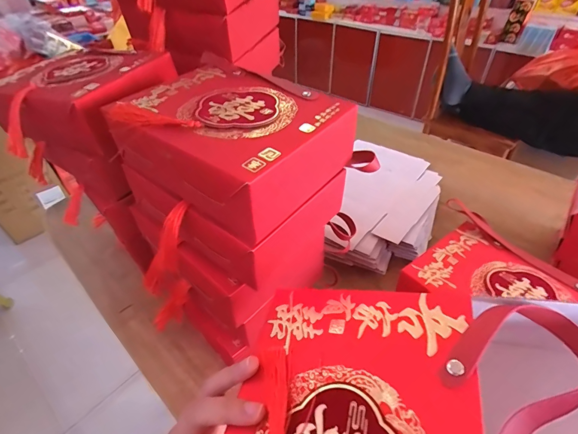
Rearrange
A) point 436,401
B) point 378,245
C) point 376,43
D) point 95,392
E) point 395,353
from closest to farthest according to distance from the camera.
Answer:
point 436,401 → point 395,353 → point 378,245 → point 95,392 → point 376,43

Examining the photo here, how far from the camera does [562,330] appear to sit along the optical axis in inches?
7.02

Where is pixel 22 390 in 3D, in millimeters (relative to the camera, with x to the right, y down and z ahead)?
(-1132, 735, 1389)

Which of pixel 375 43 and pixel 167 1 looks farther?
pixel 375 43

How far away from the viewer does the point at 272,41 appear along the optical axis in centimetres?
50.2

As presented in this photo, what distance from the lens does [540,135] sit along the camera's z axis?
1.382 m

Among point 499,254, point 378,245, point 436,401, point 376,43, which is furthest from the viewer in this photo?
point 376,43

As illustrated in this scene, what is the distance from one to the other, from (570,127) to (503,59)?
1.037 m

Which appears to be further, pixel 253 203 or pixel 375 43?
pixel 375 43

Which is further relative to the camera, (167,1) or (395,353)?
(167,1)

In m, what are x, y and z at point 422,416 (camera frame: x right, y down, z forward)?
(0.065, 0.097, 0.159)

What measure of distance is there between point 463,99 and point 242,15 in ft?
4.452

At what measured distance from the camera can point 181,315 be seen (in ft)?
1.336

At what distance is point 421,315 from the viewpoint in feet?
0.639

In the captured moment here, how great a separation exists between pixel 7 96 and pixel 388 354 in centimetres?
43.2

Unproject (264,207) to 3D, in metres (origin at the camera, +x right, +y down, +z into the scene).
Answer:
(-0.017, -0.007, 0.226)

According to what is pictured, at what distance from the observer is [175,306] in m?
0.405

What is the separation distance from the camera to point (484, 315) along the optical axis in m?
0.182

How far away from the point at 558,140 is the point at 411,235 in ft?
4.252

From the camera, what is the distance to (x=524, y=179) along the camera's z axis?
70.7cm

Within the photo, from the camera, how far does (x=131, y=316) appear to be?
45.5 centimetres

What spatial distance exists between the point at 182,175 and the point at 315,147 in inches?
4.01

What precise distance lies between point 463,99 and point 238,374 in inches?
63.21
